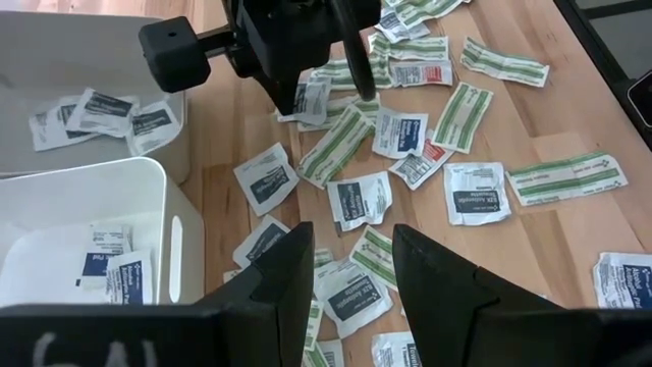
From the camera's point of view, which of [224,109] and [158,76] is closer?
[158,76]

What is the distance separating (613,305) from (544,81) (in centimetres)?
20.7

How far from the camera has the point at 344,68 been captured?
348 millimetres

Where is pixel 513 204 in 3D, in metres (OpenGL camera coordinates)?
(0.157, -0.015, -0.277)

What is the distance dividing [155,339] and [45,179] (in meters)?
0.271

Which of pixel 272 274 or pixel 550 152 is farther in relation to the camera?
pixel 550 152

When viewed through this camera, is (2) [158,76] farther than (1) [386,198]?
No

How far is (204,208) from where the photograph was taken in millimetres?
298

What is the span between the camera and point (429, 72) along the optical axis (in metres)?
0.338

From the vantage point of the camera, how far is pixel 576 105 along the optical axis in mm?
312

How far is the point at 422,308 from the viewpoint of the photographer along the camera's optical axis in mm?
82

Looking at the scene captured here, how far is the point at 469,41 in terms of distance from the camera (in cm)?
34.9

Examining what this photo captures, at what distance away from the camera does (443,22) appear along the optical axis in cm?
36.8

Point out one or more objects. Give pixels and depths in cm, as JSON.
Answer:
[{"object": "white tray", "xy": [92, 220], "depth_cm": 29.3}]

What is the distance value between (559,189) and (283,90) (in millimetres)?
259

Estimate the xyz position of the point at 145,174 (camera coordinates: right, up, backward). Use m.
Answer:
(-0.135, 0.009, -0.242)

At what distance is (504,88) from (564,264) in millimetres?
174

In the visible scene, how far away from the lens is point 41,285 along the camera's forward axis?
0.275 meters
